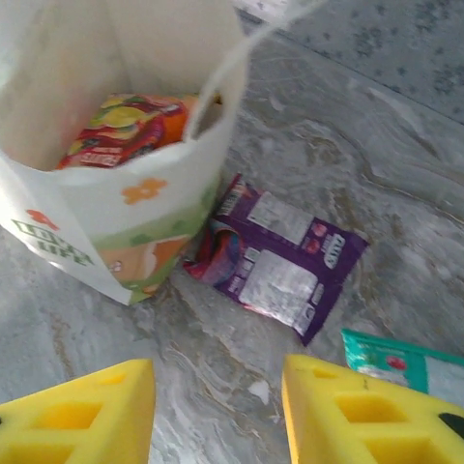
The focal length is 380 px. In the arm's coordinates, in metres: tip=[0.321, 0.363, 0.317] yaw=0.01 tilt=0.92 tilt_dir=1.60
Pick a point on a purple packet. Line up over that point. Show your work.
Purple packet: pixel (273, 256)
Going straight down, the gripper lands at: (229, 413)
Gap right in the image ≈ 0.050 m
Gap up in the image ≈ 0.144 m
Image right, in the arm's axes = (cos(yaw), sin(yaw)) = (cos(0.01), sin(0.01)) = (1.000, 0.010)
Image up, in the arm's axes = (-sin(yaw), cos(yaw)) = (-0.010, 1.000)
Move = gap right × image right + gap up × image up = 0.050 × (1.000, 0.010) + 0.144 × (-0.010, 1.000) = (0.049, 0.144) m
New position = tip + move = (0.321, 0.363) + (0.049, 0.144) = (0.370, 0.507) m
Length of the move = √(0.049² + 0.144²) = 0.152 m
Lined up already (within 0.02 m)? 0.152 ≥ 0.02, so no
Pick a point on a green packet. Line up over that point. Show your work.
Green packet: pixel (444, 376)
Going straight down, the gripper lands at: (229, 413)
Gap right in the image ≈ 0.191 m
Gap up in the image ≈ 0.025 m
Image right, in the arm's axes = (cos(yaw), sin(yaw)) = (cos(0.01), sin(0.01)) = (1.000, 0.010)
Image up, in the arm's axes = (-sin(yaw), cos(yaw)) = (-0.010, 1.000)
Move = gap right × image right + gap up × image up = 0.191 × (1.000, 0.010) + 0.025 × (-0.010, 1.000) = (0.191, 0.027) m
New position = tip + move = (0.321, 0.363) + (0.191, 0.027) = (0.512, 0.390) m
Length of the move = √(0.191² + 0.027²) = 0.193 m
Lined up already (within 0.02 m)? 0.193 ≥ 0.02, so no
